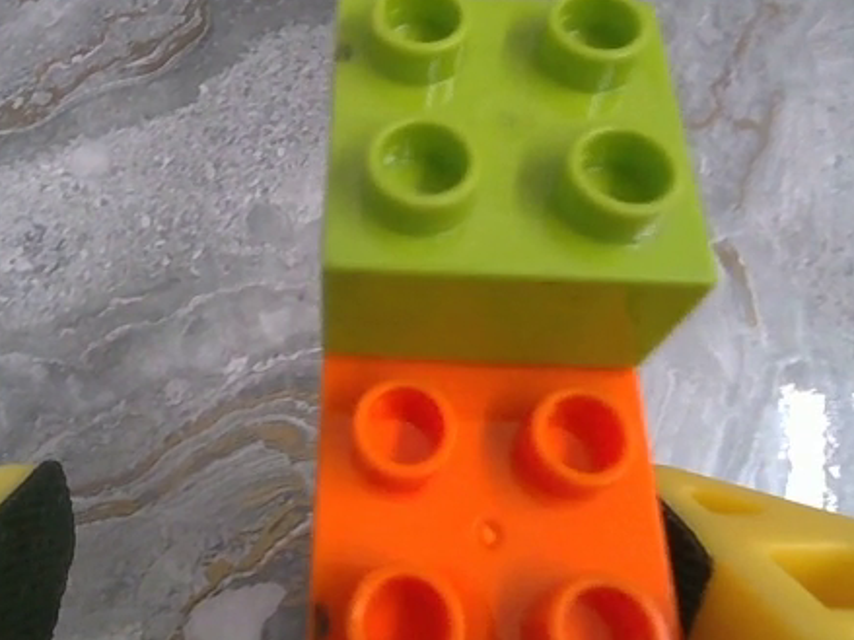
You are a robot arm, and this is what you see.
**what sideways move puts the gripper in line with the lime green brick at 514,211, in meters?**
right by 0.015 m

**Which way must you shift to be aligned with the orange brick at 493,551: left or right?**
right

